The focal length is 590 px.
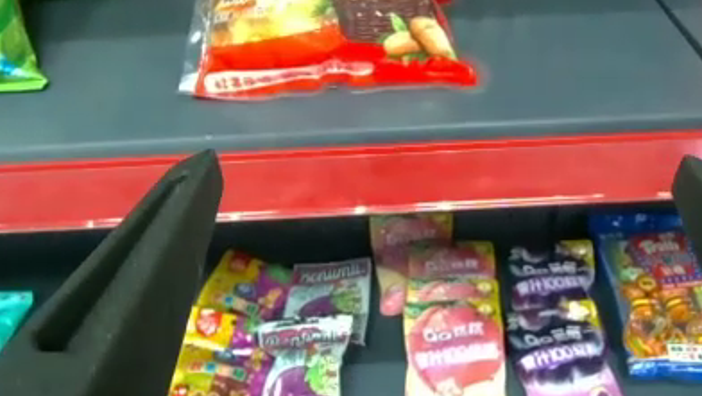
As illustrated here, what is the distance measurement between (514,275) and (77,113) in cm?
53.6

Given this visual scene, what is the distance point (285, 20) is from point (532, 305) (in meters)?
0.48

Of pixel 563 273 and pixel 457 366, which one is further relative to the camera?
pixel 563 273

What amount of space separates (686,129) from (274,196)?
23.5 cm

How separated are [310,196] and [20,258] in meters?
0.67

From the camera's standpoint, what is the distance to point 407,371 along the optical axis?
667 millimetres

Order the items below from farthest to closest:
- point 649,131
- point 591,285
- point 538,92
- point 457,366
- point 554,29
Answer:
point 591,285, point 457,366, point 554,29, point 538,92, point 649,131

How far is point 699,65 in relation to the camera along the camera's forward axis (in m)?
0.35

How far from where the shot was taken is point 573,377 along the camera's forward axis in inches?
24.29

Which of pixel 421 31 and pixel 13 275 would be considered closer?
pixel 421 31

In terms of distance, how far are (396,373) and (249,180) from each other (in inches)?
16.02

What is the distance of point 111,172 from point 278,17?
0.433ft

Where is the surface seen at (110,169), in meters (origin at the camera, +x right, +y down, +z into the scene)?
(-0.134, -0.016, 0.344)

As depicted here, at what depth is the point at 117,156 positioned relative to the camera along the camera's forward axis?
345 mm

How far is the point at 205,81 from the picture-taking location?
0.38 metres

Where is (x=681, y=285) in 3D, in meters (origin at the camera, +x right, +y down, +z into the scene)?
(0.394, 0.105, 0.662)

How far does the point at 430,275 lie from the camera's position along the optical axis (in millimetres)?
729

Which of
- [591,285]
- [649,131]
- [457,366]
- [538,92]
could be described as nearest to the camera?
[649,131]

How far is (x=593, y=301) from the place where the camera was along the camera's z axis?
0.69 m

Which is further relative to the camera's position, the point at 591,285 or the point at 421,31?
the point at 591,285

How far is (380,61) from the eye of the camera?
362 millimetres

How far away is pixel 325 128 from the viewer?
1.100ft

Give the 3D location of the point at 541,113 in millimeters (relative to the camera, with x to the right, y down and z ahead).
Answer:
(110, -48, 327)
